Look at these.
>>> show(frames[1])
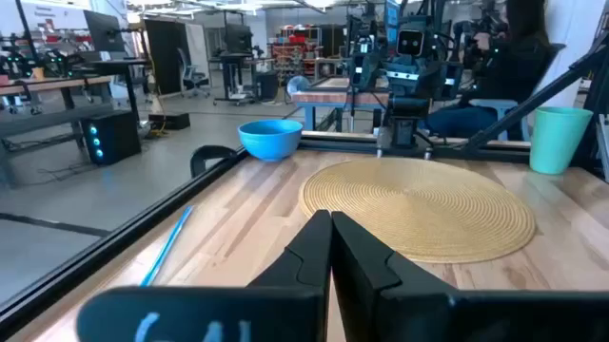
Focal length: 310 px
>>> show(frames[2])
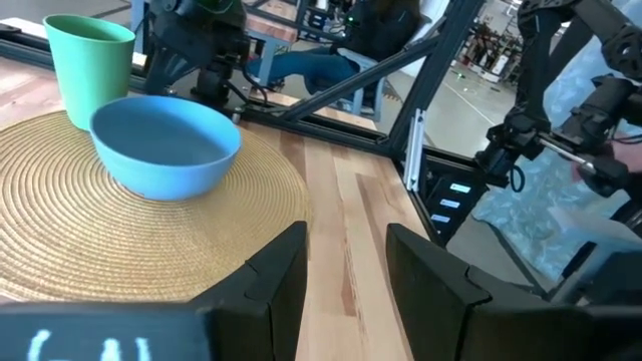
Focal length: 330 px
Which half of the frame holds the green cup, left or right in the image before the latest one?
right
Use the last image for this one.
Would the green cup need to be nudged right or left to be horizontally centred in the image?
right
